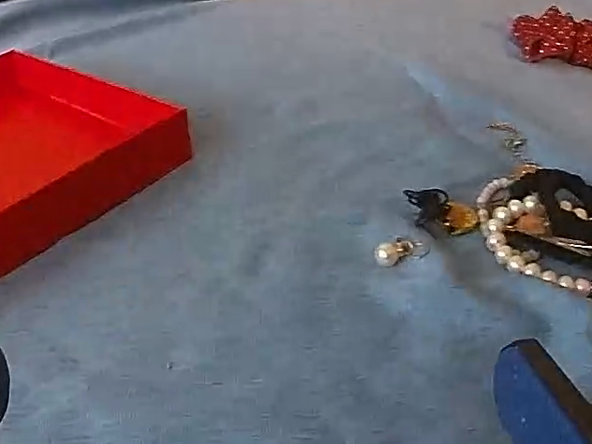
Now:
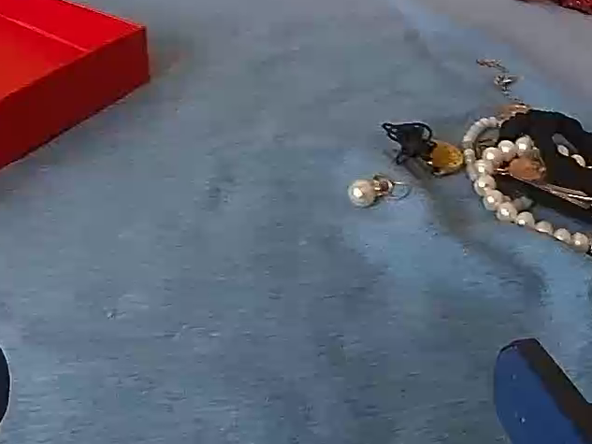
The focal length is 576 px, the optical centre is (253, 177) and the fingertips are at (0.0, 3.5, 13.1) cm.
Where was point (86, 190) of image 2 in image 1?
[137, 259]
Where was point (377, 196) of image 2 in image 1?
[400, 256]
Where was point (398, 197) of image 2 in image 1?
[419, 256]
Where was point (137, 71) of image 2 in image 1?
[180, 150]
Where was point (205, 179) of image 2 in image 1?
[244, 247]
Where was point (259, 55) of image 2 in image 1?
[290, 131]
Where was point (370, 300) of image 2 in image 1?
[394, 347]
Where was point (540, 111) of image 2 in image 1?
[546, 169]
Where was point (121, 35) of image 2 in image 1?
[163, 116]
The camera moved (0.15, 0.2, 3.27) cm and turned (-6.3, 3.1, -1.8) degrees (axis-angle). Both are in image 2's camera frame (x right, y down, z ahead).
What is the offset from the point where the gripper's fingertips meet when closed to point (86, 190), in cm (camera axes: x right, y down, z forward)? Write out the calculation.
Same point in image 1: (137, 259)
Lens distortion: too large to triangulate
Depth by eye ~ 26.2 cm
Right of the camera ~ -7.8 cm
Down from the camera ~ 0.6 cm
Offset = (right, down, depth) - fingertips = (-7.8, 0.6, 26.2) - (0.0, 3.5, 13.1) = (-7.8, -2.9, 13.1) cm
Is that point where the fingertips would close? no
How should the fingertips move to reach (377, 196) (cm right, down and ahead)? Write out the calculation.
Same point in image 1: (400, 256)
Lens distortion: too large to triangulate
Depth by eye ~ 24.8 cm
Right of the camera ~ 5.5 cm
Down from the camera ~ 0.9 cm
Offset = (right, down, depth) - fingertips = (5.5, 0.9, 24.8) - (0.0, 3.5, 13.1) = (5.5, -2.6, 11.7) cm
Is that point where the fingertips would close? no
